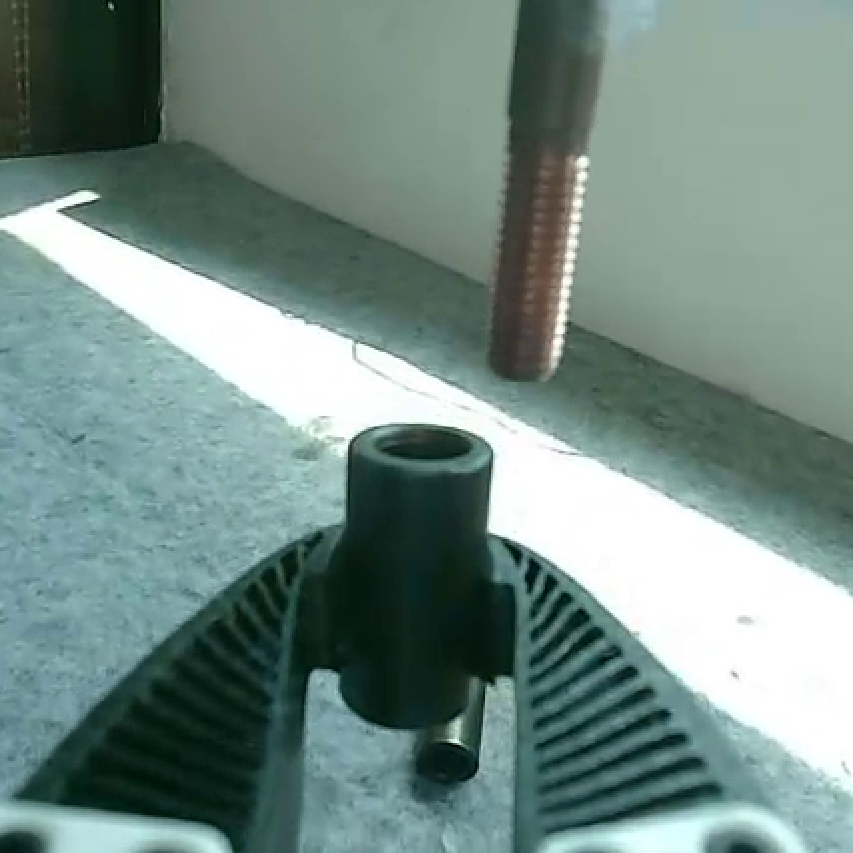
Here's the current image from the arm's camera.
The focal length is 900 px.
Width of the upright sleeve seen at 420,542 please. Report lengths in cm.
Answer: 2.0 cm
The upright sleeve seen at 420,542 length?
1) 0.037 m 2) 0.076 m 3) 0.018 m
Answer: 1
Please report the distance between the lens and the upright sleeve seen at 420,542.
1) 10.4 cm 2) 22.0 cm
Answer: 1
